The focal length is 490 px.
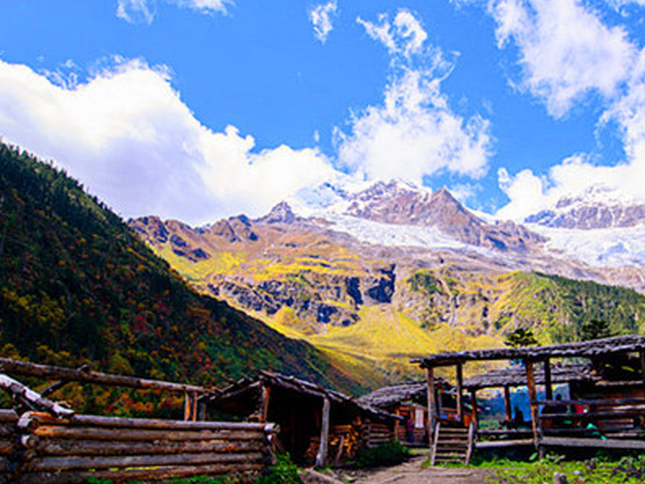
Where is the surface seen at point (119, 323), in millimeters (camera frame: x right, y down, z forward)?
(-23368, 10559, 62605)

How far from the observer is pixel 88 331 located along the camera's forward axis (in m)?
55.3

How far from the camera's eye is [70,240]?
72296 millimetres

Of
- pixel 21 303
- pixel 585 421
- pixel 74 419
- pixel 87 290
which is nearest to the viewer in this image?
pixel 74 419

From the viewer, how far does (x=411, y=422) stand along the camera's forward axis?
40.3 metres

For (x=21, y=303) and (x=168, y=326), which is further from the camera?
(x=168, y=326)

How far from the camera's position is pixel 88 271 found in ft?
227

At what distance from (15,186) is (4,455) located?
72244 mm

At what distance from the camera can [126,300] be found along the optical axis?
68696 mm

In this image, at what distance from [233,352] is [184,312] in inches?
373

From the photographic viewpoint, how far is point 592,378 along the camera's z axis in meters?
23.8

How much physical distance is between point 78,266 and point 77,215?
47.2ft

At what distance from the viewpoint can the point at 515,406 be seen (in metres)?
27.3

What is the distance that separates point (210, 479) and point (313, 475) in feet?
16.5

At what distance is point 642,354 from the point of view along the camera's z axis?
59.9 feet

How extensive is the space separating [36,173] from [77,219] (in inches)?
430

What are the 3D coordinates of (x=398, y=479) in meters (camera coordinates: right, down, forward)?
(3.12, 9.57, 18.12)

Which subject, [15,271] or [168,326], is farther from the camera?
[168,326]

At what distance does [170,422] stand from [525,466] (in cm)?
1336

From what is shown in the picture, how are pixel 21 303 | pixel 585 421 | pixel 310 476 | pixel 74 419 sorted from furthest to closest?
1. pixel 21 303
2. pixel 585 421
3. pixel 310 476
4. pixel 74 419

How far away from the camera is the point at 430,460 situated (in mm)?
22220

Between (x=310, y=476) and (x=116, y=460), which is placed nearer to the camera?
(x=116, y=460)

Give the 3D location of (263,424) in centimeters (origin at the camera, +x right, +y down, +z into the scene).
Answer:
(-192, 655, 1701)
